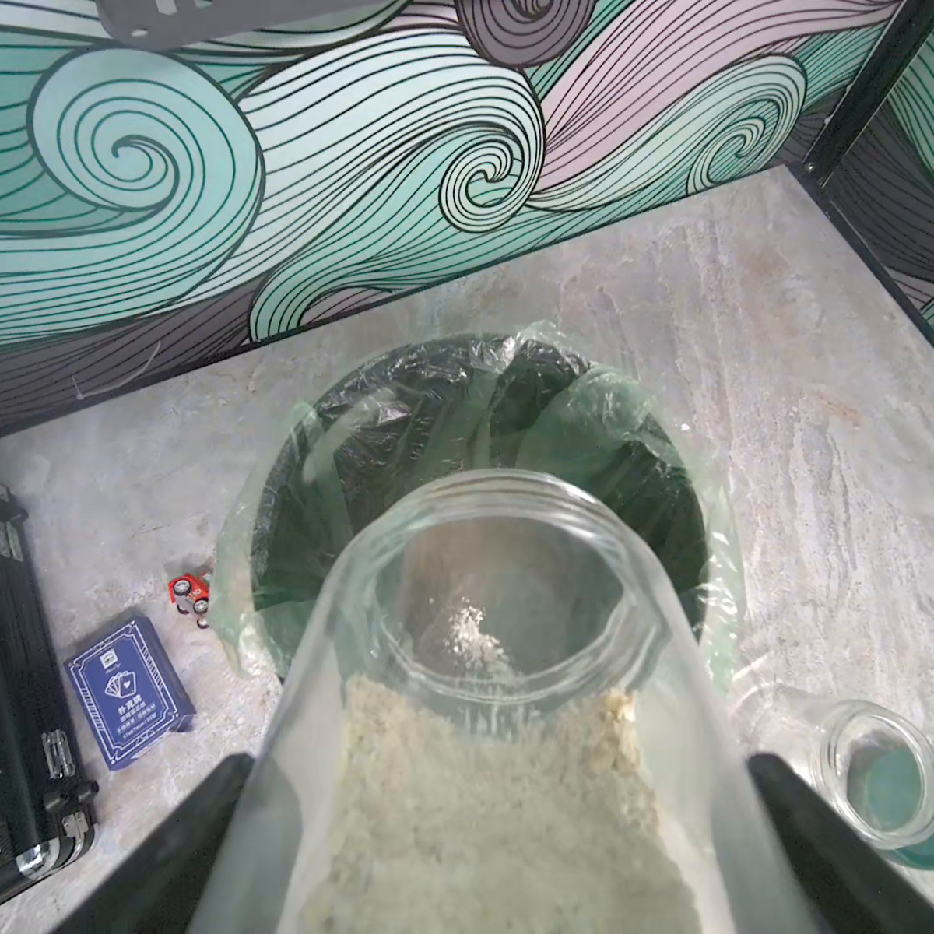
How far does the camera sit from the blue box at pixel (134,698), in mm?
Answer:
402 mm or so.
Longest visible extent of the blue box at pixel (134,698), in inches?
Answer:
Looks like 3.6 in.
